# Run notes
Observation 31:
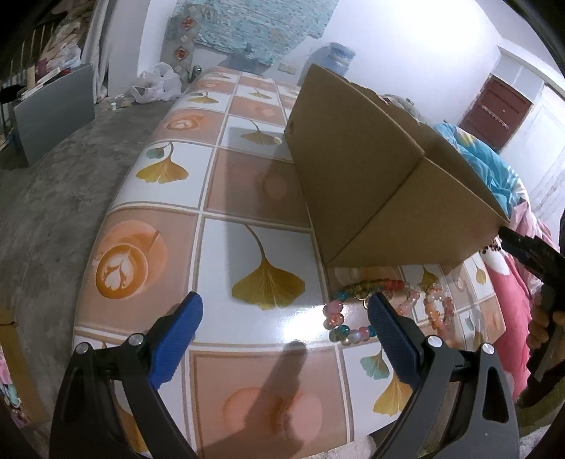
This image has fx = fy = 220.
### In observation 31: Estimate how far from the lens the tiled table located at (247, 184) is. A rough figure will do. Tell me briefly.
Approximately 8in.

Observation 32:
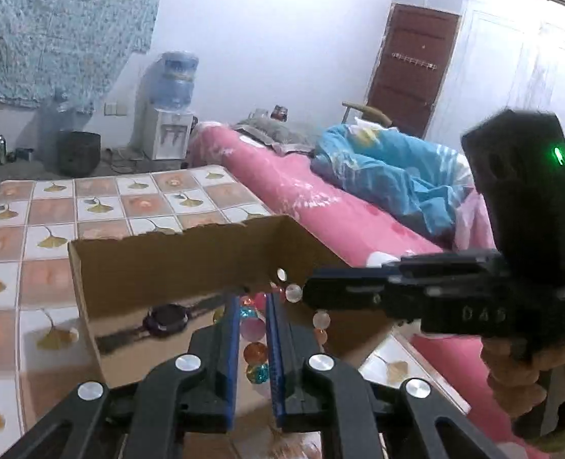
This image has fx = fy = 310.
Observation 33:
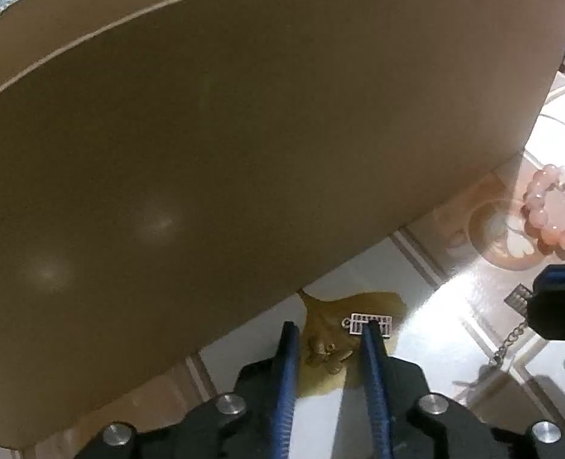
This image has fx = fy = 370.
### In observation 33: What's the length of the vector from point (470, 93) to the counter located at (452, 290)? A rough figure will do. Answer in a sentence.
The distance is about 3in.

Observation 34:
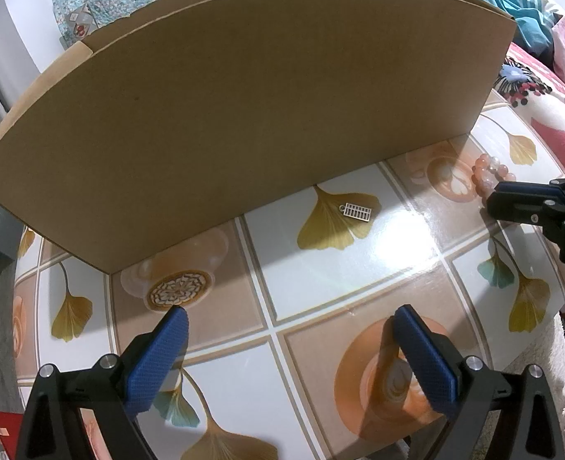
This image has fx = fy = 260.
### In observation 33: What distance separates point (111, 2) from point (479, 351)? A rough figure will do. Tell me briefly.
roughly 11in

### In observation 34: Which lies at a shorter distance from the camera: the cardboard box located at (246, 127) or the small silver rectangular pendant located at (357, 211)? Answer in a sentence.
The cardboard box is closer.

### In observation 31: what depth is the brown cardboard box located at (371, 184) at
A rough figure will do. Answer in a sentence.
It's 5in away.

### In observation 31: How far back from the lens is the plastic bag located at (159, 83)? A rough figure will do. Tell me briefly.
42in or so.

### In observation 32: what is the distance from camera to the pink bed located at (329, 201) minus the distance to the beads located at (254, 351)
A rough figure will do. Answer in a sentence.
The gap is 25in.

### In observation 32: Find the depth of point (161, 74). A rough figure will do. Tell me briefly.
69in, roughly.

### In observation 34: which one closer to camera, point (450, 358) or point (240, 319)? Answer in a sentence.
It's point (450, 358).

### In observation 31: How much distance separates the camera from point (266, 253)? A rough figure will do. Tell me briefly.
Somewhere near 6in.

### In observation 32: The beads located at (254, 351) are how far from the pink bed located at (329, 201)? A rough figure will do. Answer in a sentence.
The distance is about 26in.

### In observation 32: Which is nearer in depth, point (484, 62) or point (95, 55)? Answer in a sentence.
Point (95, 55) is in front.

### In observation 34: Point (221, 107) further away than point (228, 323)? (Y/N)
N

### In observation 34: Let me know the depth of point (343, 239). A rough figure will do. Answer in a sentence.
It's roughly 5in from the lens.

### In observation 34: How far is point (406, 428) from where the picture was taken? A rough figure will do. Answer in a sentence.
It's 3in away.

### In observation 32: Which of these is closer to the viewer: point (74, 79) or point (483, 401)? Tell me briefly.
Point (483, 401).

